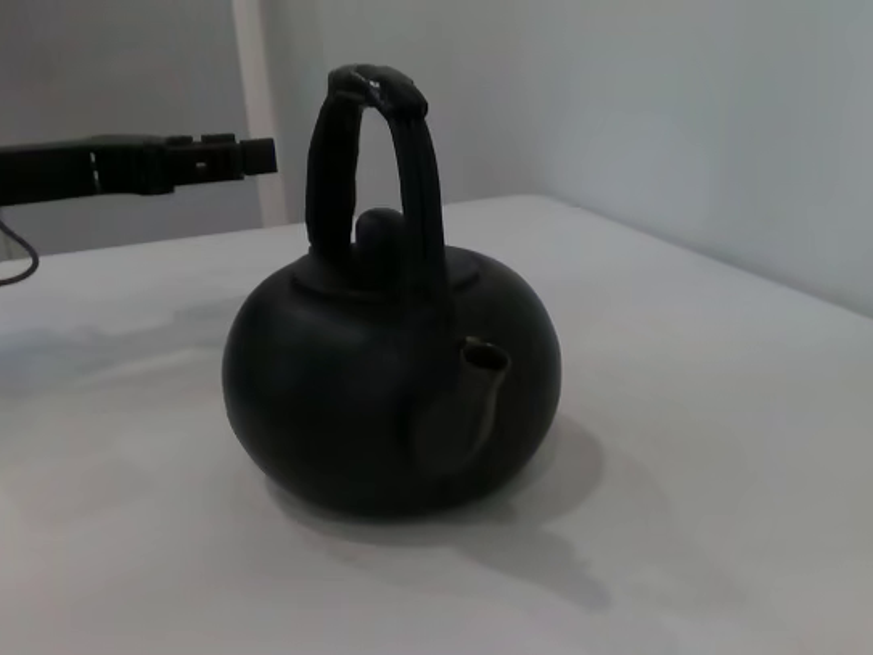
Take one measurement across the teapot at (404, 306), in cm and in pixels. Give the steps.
Actual span ≈ 11.3 cm
Opposite edges: (293, 263), (559, 367)
Apparent span = √((559 - 293)² + (367 - 263)²) = 286 px
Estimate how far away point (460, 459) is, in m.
0.331
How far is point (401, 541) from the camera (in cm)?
36.4
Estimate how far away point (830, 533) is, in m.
0.362
